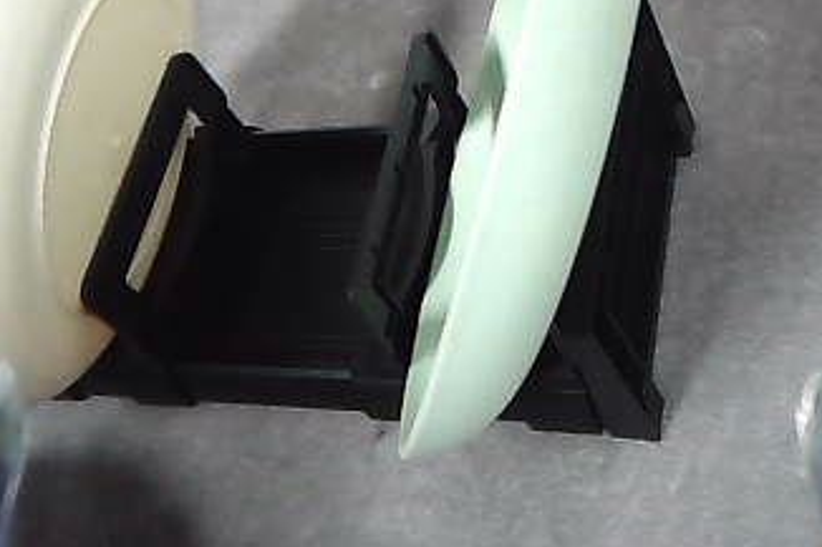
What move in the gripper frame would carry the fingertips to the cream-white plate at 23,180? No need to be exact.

Left by 0.11 m; down by 0.04 m; forward by 0.18 m.

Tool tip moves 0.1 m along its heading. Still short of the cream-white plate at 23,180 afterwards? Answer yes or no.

Yes.

